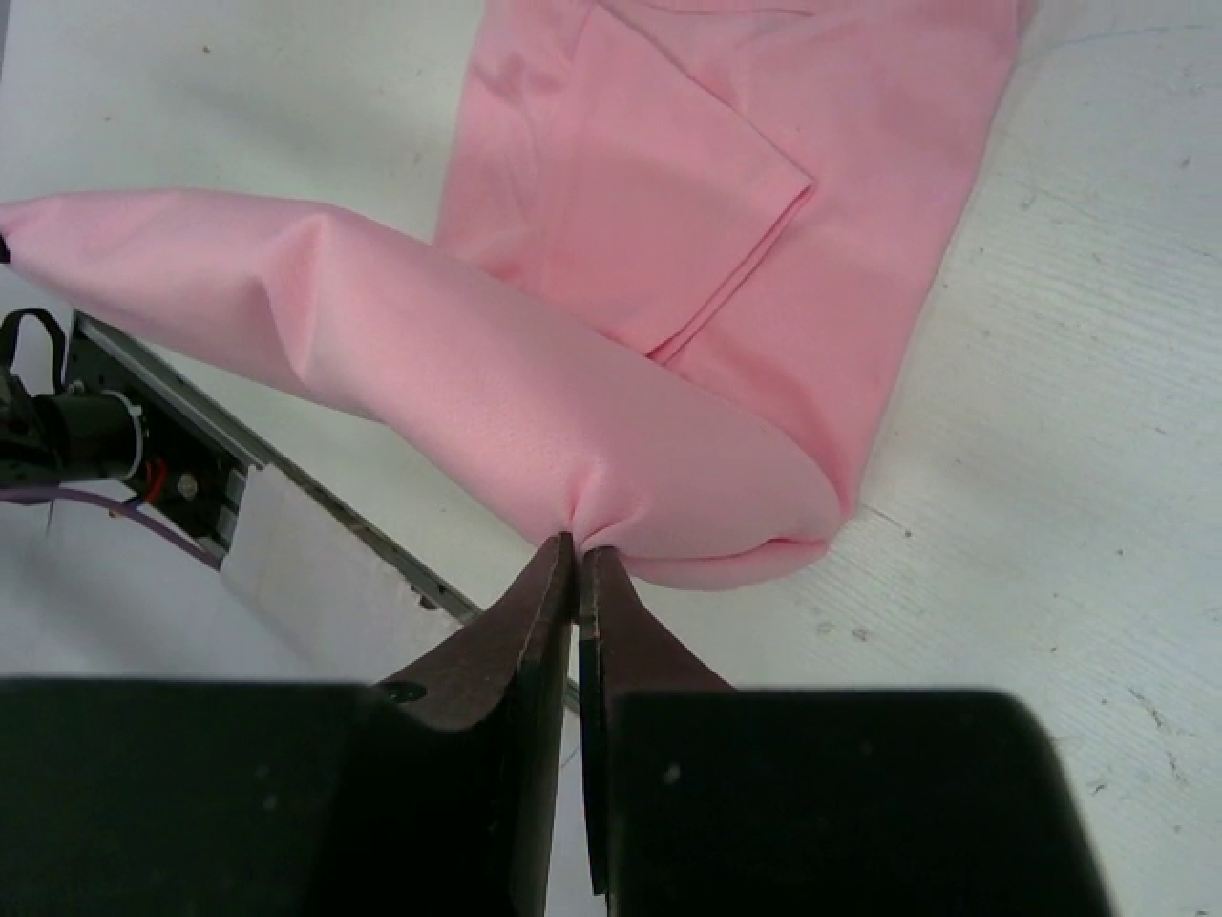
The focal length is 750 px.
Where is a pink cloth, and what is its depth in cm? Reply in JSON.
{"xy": [715, 190], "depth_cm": 32.3}
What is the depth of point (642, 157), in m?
0.337
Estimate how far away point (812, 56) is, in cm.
29.8
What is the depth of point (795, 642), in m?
0.331
